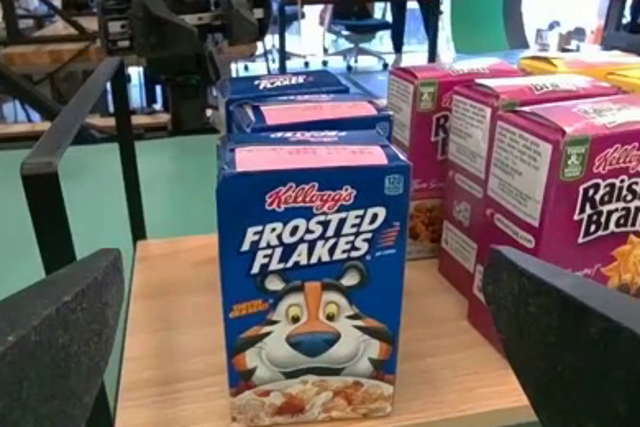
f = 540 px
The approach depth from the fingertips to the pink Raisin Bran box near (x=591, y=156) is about 0.110 metres.
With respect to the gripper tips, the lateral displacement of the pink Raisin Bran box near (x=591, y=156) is 0.120 metres to the right.
